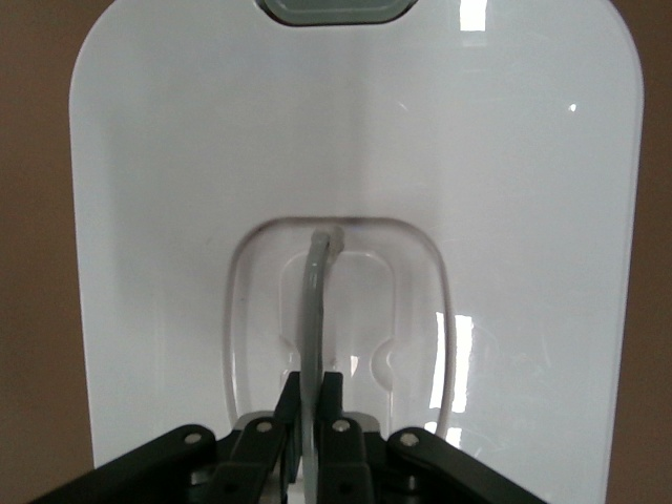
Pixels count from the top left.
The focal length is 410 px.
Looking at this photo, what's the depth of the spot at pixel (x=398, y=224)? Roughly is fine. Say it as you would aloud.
Sixteen centimetres
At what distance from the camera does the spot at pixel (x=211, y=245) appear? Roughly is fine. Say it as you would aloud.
Seventeen centimetres
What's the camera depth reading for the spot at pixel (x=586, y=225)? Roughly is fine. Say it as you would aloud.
Sixteen centimetres
